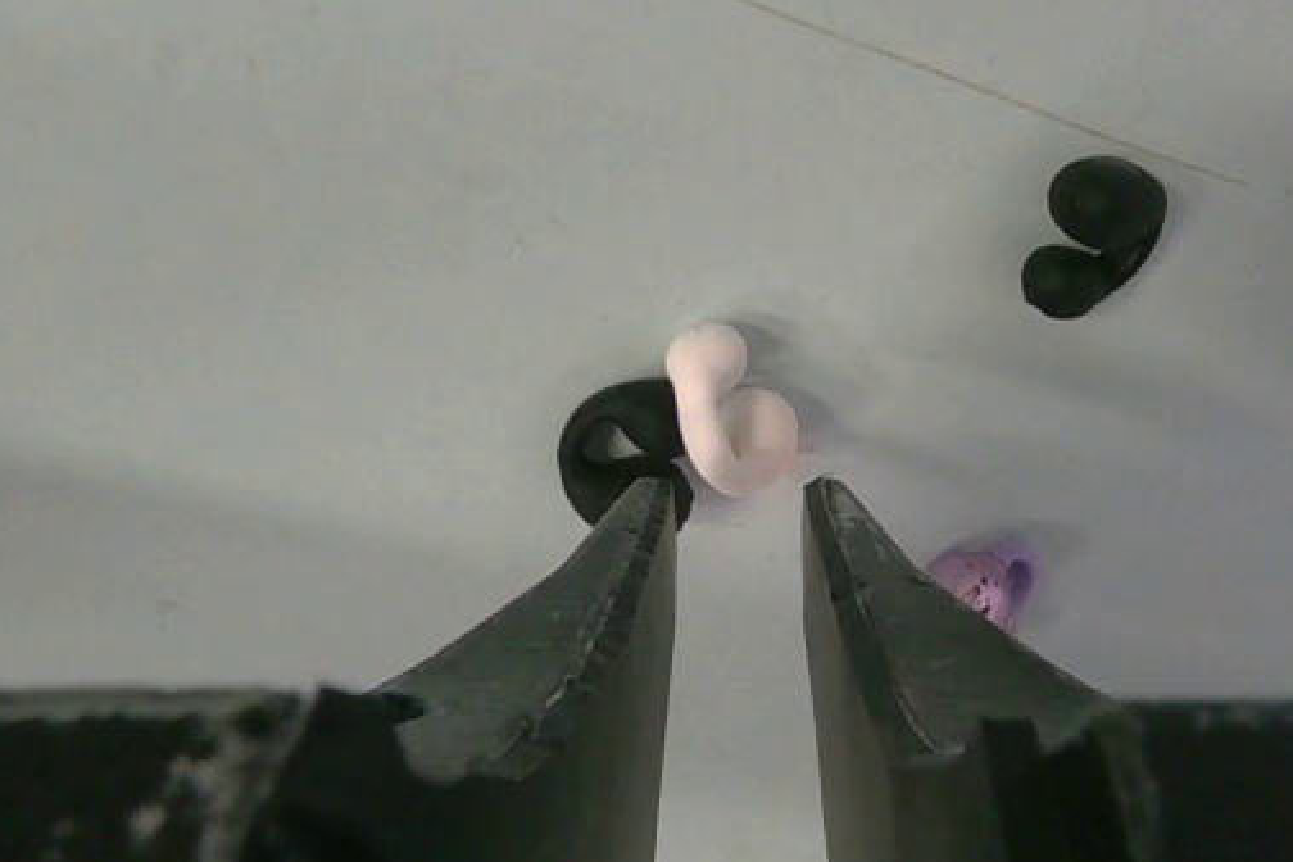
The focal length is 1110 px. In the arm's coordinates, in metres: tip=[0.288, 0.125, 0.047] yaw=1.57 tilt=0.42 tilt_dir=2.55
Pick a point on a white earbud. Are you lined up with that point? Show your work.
White earbud: at (735, 424)
Going straight down, the gripper lands at: (705, 420)
Error right in the picture ~ 0.005 m
Error up in the picture ~ -0.004 m
Picture right, in the arm's axes = (cos(yaw), sin(yaw)) = (cos(1.57), sin(1.57)) = (0.001, 1.000)
Picture up, in the arm's axes = (-sin(yaw), cos(yaw)) = (-1.000, 0.001)
Move = error right * picture right + error up * picture up = 0.005 * (0.001, 1.000) + (-0.004) * (-1.000, 0.001) = (0.004, 0.005) m
Target = tip + move = (0.288, 0.125) + (0.004, 0.005) = (0.292, 0.130) m
Distance to move = sqrt(0.004**2 + 0.005**2) = 0.006 m
Lined up (within 0.02 m)? 0.006 < 0.02, so yes
